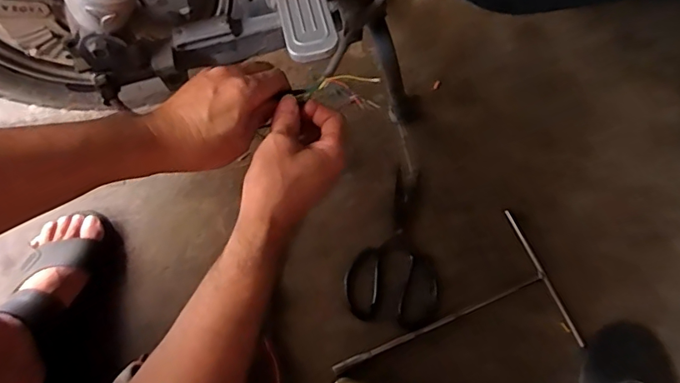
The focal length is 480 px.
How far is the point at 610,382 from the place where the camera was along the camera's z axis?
56.8 cm

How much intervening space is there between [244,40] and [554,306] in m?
0.505

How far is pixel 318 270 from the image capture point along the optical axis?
0.634 meters

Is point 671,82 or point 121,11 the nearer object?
point 121,11

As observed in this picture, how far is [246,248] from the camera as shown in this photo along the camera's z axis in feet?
1.115

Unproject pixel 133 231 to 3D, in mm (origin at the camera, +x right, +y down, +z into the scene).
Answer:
(-285, 55, 662)

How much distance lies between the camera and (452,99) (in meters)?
0.732

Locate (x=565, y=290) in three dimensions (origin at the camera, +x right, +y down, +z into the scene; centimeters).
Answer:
(29.7, 13.1, 63.0)

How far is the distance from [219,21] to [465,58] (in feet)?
1.470

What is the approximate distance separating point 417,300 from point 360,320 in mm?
80

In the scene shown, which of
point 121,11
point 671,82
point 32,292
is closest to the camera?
point 121,11

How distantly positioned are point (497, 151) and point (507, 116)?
0.063 m

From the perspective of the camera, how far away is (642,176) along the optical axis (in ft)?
2.249

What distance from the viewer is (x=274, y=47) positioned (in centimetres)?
47.3

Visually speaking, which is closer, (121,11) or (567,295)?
(121,11)

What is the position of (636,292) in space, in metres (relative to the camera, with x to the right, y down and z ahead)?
(0.396, 0.135, 0.640)

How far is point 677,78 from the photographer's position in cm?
72.8

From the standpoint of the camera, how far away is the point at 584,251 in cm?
64.9

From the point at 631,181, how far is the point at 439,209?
0.279m

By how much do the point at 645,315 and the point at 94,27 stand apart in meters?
0.710

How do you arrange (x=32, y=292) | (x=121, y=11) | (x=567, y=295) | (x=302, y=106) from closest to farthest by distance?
(x=121, y=11) → (x=302, y=106) → (x=32, y=292) → (x=567, y=295)

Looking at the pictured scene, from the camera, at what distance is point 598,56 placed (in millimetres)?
753

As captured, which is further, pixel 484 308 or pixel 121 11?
pixel 484 308
